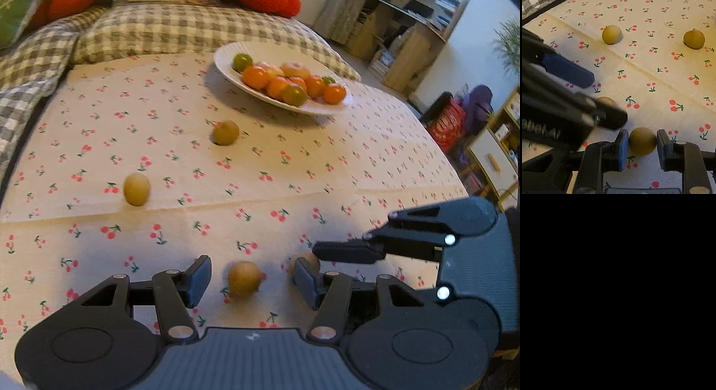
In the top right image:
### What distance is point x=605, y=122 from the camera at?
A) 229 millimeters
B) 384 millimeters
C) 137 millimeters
C

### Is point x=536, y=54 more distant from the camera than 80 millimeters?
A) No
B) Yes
B

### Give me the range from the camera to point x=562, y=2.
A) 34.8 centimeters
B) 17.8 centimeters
A

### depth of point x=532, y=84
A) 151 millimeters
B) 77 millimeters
B

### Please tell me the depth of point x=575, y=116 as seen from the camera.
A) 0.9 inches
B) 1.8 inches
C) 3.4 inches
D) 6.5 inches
C

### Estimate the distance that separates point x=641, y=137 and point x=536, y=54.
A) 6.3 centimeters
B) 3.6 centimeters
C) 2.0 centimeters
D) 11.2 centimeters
D

